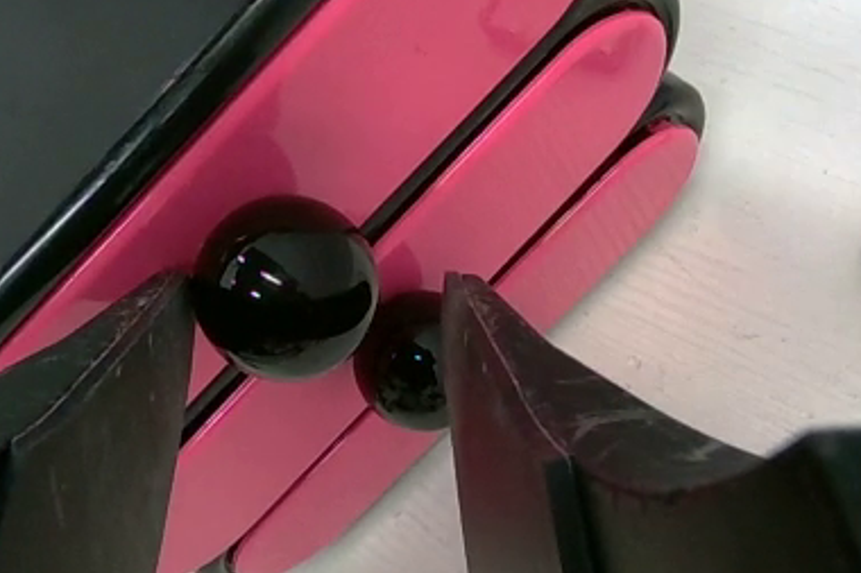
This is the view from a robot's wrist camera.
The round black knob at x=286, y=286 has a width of 3.0 centimetres.
